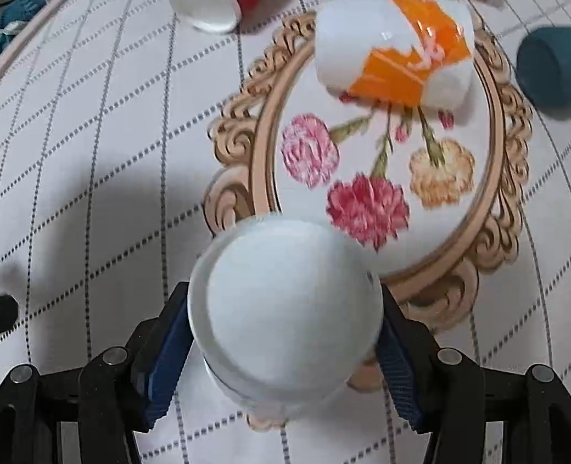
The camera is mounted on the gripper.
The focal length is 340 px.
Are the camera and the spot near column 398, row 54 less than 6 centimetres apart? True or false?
false
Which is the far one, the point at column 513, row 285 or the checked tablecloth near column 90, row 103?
the checked tablecloth near column 90, row 103
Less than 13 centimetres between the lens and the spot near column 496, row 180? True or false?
false
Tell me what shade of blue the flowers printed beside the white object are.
The printed flowers aren't blue; they are pink, red and tan.
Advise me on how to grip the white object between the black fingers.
Gently, by its opposite sides.
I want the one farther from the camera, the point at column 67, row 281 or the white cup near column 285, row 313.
the point at column 67, row 281
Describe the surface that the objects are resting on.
They are on a pale cloth with a diamond grid of small dashes and a printed floral design.
